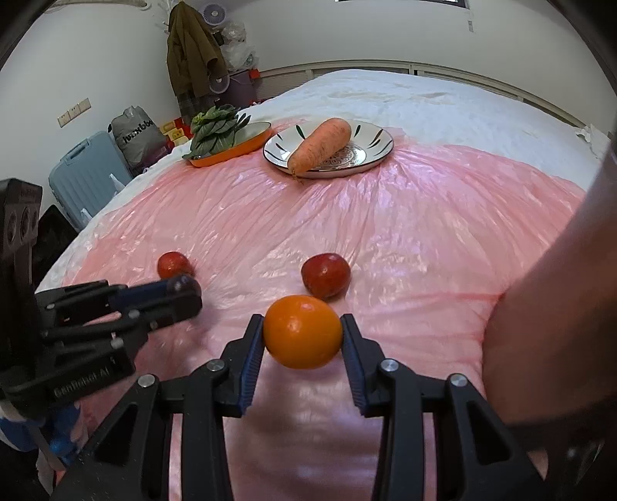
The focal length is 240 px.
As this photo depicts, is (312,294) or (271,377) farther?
(312,294)

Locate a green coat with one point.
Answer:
(191,58)

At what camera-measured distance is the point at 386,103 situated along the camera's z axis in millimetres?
451

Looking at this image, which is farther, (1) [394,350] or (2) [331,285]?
(2) [331,285]

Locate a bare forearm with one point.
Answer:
(551, 300)

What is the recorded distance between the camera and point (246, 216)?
9.27 inches

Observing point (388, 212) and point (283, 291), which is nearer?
point (283, 291)

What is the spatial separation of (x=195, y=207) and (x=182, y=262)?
0.095m

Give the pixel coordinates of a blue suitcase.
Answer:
(83, 177)

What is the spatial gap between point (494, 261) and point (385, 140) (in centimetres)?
23.6

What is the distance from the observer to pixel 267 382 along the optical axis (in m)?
0.129

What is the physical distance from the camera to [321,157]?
0.263 m

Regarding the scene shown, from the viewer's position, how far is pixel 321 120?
38.5 centimetres

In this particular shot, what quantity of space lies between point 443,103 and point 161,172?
696 mm

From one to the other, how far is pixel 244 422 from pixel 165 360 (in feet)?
0.255

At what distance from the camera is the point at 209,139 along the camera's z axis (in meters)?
0.365

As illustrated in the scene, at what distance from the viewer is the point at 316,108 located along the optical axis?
17.83 inches

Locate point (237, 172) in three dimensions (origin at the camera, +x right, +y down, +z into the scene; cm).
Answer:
(-8.7, -11.7, 29.9)

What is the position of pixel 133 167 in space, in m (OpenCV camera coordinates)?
(-1.026, -0.555, 1.098)

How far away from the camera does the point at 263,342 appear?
0.346ft
